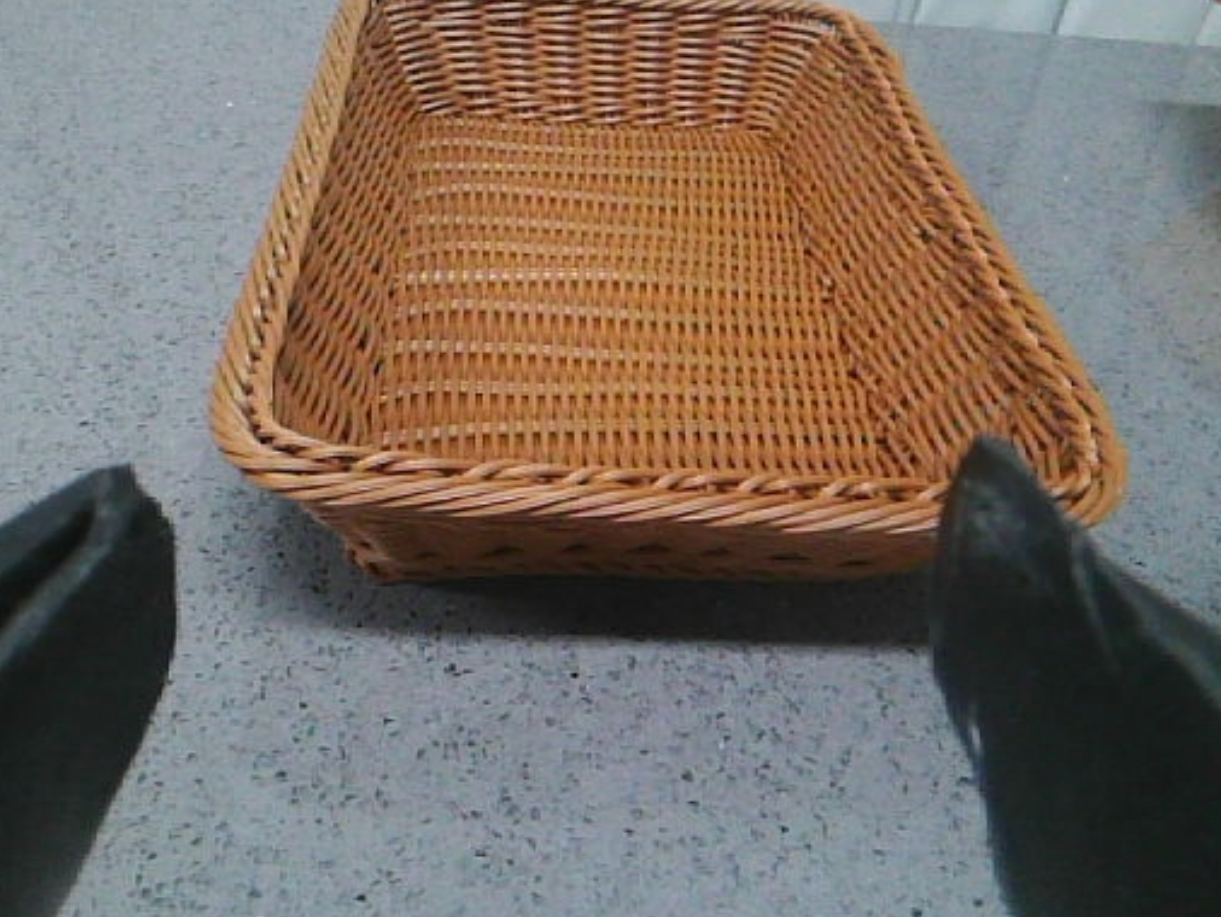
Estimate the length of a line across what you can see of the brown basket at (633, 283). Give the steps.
Real size: about 24.1 cm
Opposite edges: (249, 278), (1021, 278)
Apparent size = 1021 - 249 = 772 px
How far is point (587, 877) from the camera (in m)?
0.276
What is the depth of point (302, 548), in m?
0.347
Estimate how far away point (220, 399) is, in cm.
29.8
